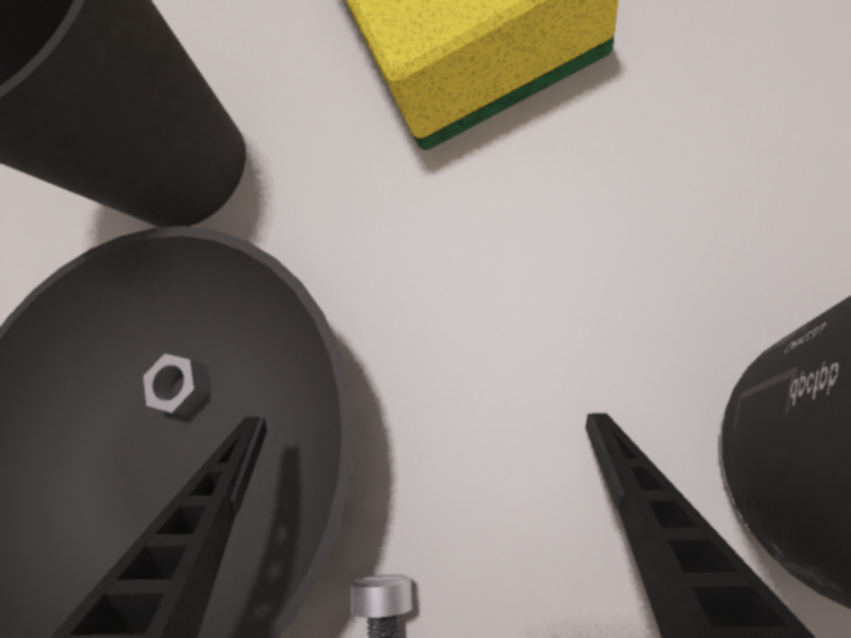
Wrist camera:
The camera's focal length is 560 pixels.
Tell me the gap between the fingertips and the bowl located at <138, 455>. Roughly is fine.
~94 millimetres

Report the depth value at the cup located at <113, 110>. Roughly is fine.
~138 millimetres

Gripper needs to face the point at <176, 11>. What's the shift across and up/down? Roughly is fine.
Left by 100 millimetres, up by 89 millimetres

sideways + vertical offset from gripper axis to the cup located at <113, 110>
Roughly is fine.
Left by 77 millimetres, up by 70 millimetres

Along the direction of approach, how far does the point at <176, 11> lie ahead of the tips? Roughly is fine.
~148 millimetres

